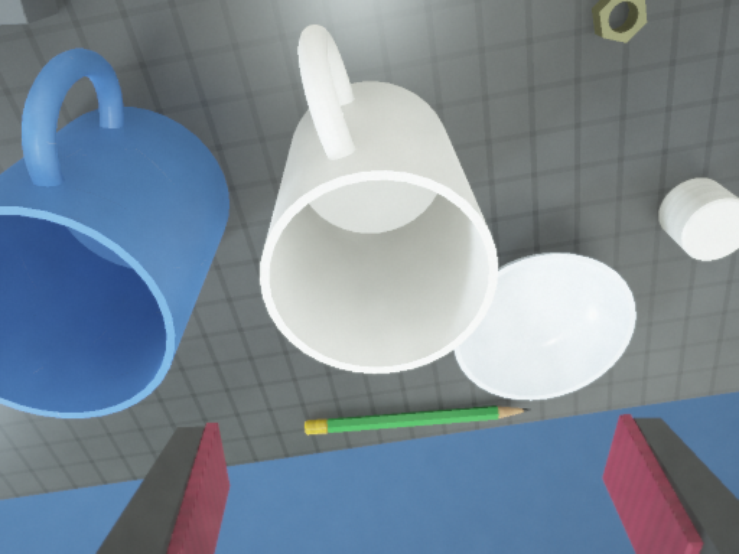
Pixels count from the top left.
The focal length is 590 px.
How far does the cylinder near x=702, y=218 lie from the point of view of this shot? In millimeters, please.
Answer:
288mm
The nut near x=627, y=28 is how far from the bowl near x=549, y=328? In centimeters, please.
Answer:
16.7cm
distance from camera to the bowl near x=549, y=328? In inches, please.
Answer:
13.8in
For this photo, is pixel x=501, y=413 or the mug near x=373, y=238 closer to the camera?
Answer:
The mug near x=373, y=238
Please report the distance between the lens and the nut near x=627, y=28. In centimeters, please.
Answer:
26.2cm
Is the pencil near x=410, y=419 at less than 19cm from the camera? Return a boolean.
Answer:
False
